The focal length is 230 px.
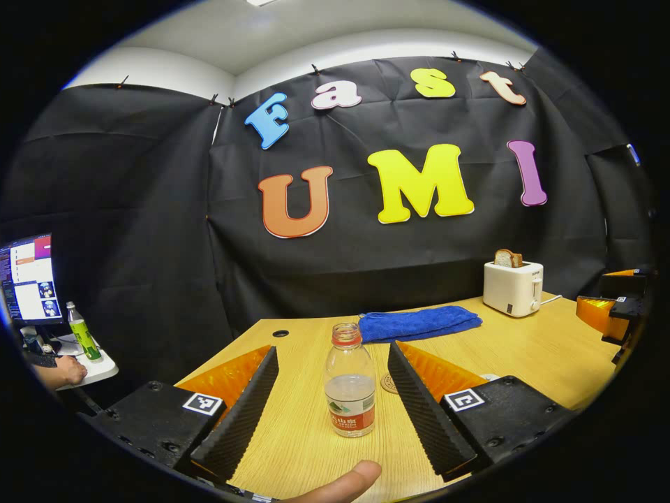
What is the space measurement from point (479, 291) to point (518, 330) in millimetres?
283

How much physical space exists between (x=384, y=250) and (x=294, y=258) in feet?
0.98

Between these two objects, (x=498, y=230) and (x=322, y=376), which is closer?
(x=322, y=376)

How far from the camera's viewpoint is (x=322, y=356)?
1.523 ft

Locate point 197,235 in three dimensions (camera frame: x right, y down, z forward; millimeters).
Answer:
(-538, -73, 751)

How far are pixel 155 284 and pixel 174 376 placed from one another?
39.9cm

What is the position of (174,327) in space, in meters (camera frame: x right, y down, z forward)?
(-0.578, 0.307, 0.603)

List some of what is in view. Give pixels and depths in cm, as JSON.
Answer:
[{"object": "red cap", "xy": [347, 339], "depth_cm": 18.4}]

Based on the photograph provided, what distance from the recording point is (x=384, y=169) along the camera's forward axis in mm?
677

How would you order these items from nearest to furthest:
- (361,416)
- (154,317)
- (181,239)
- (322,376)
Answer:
1. (361,416)
2. (322,376)
3. (154,317)
4. (181,239)

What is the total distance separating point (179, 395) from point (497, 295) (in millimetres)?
745

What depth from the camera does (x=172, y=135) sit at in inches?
25.30

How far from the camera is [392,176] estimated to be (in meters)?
0.67

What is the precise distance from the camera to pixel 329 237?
28.38 inches

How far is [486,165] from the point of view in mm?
606

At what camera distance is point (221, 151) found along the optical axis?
0.80 m

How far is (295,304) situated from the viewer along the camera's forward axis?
76.0 cm

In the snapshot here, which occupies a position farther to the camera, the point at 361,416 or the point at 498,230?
the point at 498,230
